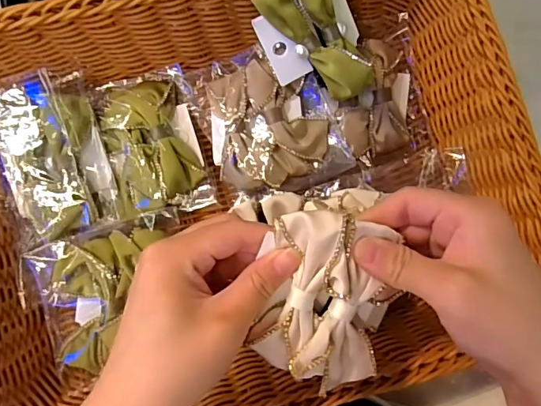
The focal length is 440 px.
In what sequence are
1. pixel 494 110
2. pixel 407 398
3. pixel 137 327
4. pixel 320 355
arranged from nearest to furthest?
pixel 137 327, pixel 320 355, pixel 494 110, pixel 407 398

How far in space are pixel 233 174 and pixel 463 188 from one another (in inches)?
6.87

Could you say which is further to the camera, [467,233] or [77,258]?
[77,258]

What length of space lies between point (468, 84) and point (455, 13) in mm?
52

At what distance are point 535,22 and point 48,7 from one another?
2.724 feet

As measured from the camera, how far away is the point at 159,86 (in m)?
0.33

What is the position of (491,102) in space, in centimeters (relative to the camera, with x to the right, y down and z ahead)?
(15.5, -7.1, 29.8)

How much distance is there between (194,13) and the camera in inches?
11.83

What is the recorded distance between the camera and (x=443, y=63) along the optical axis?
1.071ft

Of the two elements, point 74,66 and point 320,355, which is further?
point 74,66

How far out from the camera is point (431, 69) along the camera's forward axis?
335 mm

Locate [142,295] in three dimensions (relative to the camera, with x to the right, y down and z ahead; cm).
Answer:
(-5.9, 4.2, 21.3)

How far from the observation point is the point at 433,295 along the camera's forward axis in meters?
0.20

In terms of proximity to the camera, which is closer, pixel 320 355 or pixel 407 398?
pixel 320 355

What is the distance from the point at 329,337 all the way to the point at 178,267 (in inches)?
3.36

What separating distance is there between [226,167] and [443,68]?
0.18 meters

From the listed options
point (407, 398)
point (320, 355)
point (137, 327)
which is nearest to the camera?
point (137, 327)

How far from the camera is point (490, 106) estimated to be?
0.982 ft

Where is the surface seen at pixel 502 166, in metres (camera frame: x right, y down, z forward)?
(0.163, -0.026, 0.303)

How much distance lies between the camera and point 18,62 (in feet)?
1.03

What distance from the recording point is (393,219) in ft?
0.76

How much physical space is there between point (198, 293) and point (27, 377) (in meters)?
0.17

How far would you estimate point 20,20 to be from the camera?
27.8 cm
